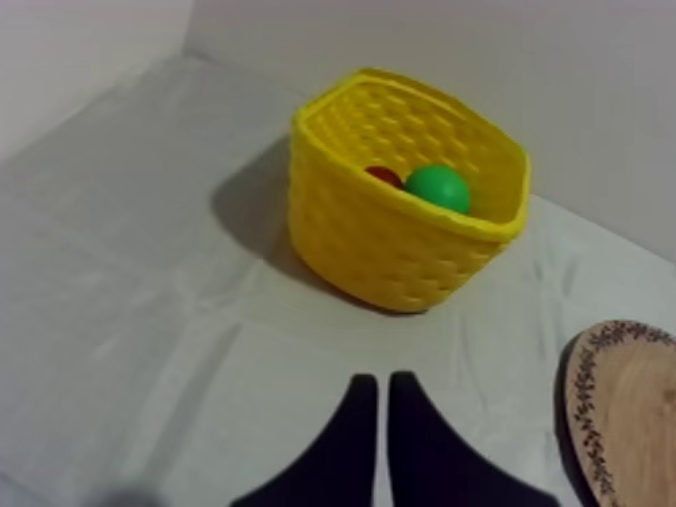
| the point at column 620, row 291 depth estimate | 56.5 centimetres |
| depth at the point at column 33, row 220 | 38.5 centimetres |
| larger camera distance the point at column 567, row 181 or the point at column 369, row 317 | The point at column 567, row 181 |
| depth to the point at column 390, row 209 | 35.0 centimetres |
